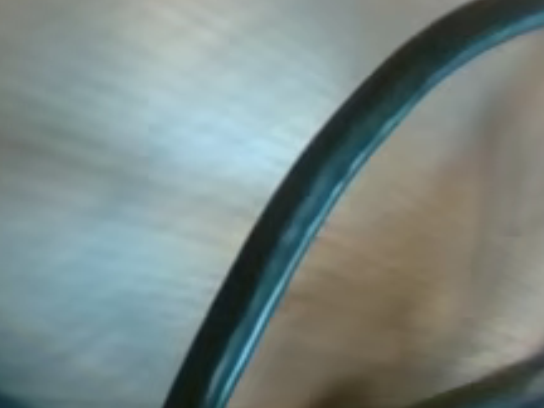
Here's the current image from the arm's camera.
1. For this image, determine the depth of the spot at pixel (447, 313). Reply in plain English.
The z-distance from the camera to the spot at pixel (447, 313) is 22.1 centimeters.
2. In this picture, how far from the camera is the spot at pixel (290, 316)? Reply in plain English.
From the lens, the spot at pixel (290, 316) is about 16.8 centimeters away.
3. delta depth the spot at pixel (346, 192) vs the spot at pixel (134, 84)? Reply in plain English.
The spot at pixel (346, 192) sits deeper in the scene than the spot at pixel (134, 84), by 4.7 centimeters.
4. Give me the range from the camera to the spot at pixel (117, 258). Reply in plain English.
The camera sees the spot at pixel (117, 258) at a depth of 12.6 centimeters.
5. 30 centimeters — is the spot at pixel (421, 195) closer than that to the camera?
Yes.
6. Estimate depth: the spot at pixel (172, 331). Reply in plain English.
In this image, the depth of the spot at pixel (172, 331) is roughly 14.3 centimeters.
